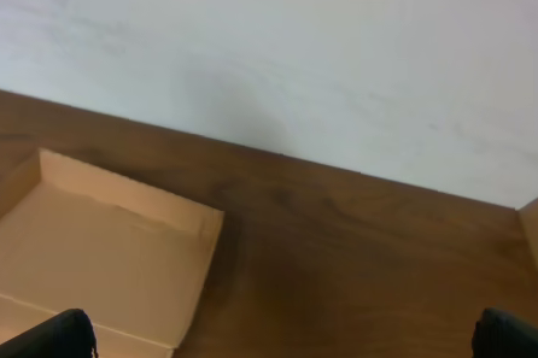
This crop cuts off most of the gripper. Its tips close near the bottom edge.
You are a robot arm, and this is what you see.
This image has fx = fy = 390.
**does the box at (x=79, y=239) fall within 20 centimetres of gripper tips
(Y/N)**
N

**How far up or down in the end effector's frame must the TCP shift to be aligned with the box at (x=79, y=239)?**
down 12.1 centimetres

